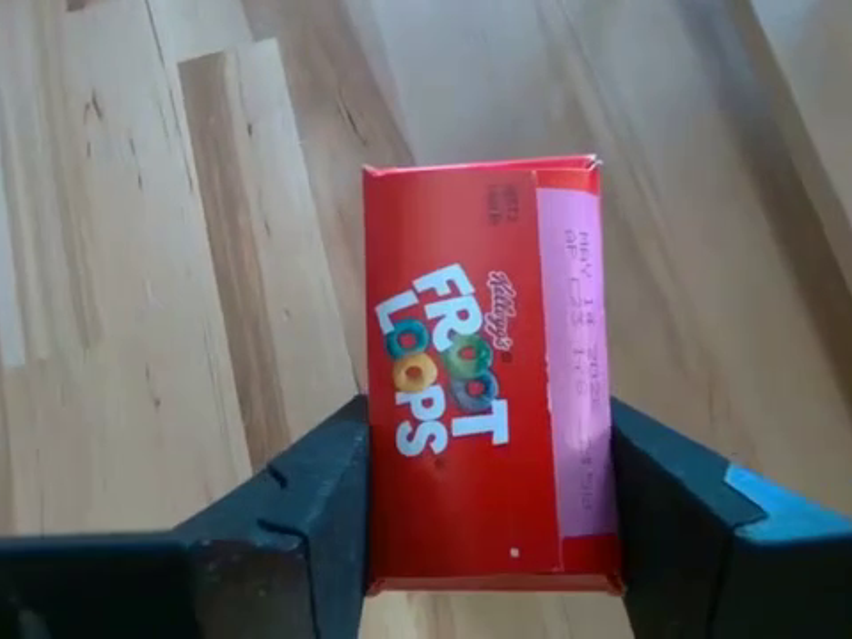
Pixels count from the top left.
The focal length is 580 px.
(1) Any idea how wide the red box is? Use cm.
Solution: 3.7 cm.
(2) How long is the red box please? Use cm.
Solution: 6.4 cm.
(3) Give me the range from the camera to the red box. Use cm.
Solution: 8.4 cm.
